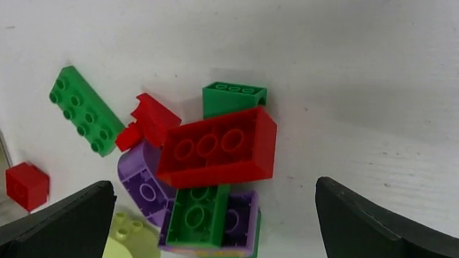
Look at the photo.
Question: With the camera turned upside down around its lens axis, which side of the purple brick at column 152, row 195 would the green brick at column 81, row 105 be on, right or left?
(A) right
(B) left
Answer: A

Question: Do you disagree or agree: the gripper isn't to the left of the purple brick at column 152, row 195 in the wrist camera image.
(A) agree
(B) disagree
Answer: A

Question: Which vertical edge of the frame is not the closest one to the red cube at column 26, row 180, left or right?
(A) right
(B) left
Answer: A

